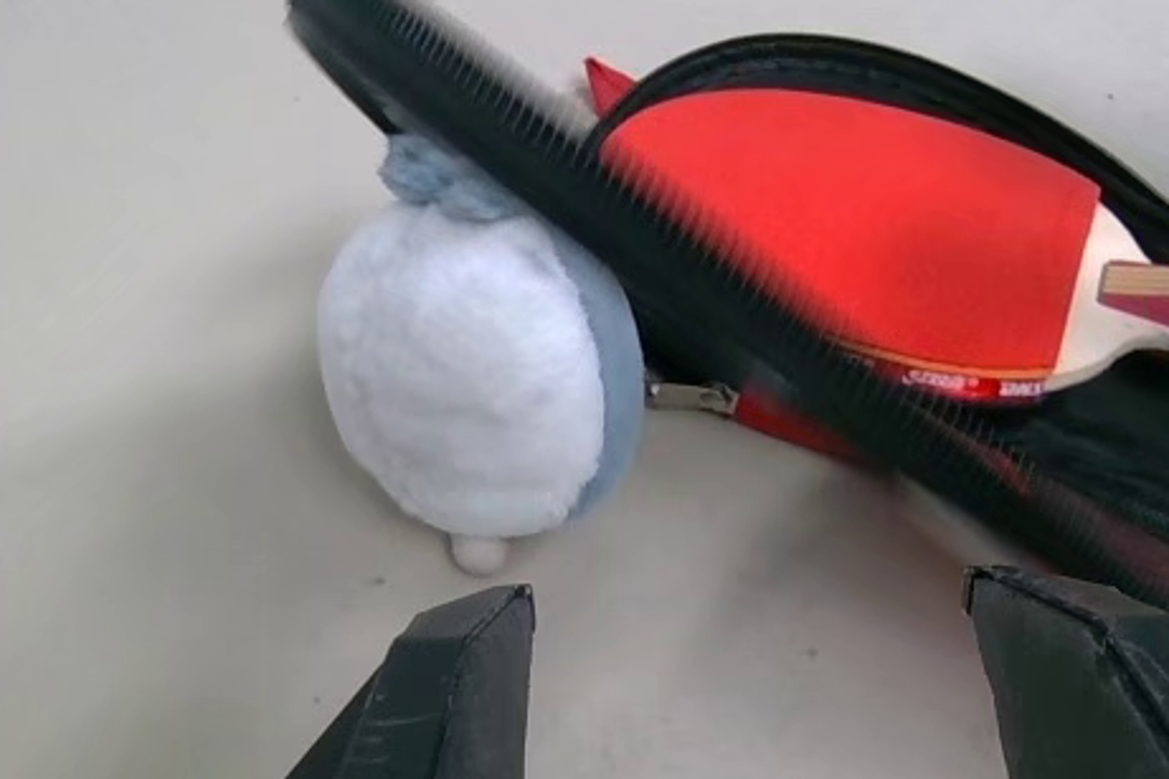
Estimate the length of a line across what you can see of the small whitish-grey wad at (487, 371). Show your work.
True size ≈ 7.3 cm
Edges: (352, 237), (607, 491)
Size in the image = √((607 - 352)² + (491 - 237)²) = 360 px
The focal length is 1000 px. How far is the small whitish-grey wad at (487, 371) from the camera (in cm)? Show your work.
Depth = focal length · true size / size in the image = 1000 · 7.3 / 360 = 20.3 cm
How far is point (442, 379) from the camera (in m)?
0.192
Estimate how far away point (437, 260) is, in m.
0.186
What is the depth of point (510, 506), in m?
0.212
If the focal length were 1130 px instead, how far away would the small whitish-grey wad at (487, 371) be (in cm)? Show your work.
Depth = focal length · true size / size in the image = 1130 · 7.3 / 360 = 22.9 cm
